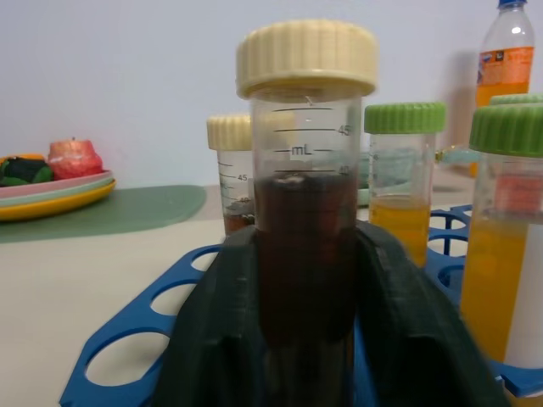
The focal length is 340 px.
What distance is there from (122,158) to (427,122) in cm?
55.4

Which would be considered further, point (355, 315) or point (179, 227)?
point (179, 227)

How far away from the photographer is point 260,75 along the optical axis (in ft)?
0.227

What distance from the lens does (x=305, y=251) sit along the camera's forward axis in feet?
0.249

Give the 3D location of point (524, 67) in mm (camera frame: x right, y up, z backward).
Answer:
(349, 190, -471)

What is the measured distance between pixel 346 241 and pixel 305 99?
33mm

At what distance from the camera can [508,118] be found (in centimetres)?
8.4

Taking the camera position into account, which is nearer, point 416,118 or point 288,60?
point 288,60

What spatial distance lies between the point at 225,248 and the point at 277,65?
0.042 m

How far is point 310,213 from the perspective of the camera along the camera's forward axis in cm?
7.5

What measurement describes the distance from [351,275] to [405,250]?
0.045 feet

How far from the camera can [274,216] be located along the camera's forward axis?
7.8cm

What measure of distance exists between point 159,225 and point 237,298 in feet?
1.169

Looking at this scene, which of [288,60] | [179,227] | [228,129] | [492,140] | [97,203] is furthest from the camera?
[97,203]

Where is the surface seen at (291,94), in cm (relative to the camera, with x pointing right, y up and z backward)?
(0.4, 2.3, -7.2)

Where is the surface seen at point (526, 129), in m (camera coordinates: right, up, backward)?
(0.061, 0.018, -0.081)

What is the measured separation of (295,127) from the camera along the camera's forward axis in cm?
7.4

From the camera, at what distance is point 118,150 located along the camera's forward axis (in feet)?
1.910

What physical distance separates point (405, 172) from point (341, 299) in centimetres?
8.3

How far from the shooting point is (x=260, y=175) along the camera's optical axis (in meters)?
0.081

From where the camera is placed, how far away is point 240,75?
0.075 m

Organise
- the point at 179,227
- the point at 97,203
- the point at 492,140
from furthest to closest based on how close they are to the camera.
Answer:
the point at 97,203, the point at 179,227, the point at 492,140
